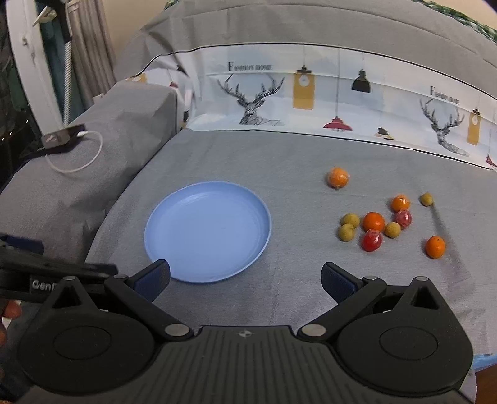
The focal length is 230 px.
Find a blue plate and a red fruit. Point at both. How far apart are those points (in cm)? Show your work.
Blue plate: at (211, 229), depth ≈ 36.7 cm
Red fruit: at (373, 239), depth ≈ 31.2 cm
Offset across the image ≈ 24.9 cm
Depth offset = 36.7 - 31.2 = 5.5 cm
Straight-line distance = √(offset across the image² + depth offset²) = √(24.9² + 5.5²) = 25.5 cm
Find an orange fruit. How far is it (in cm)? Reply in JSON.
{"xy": [435, 246], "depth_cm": 28.4}
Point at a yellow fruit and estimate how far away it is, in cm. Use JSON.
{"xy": [392, 229], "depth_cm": 32.6}
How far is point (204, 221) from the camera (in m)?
0.378
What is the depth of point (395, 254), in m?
0.310
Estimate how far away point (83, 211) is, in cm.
31.3
